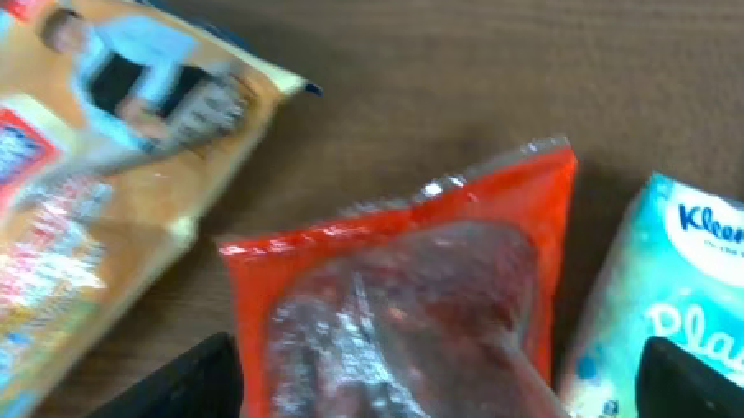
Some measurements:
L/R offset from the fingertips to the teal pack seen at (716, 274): 72mm to the right
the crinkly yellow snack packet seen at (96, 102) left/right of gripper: Left
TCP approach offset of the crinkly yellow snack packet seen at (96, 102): 99mm
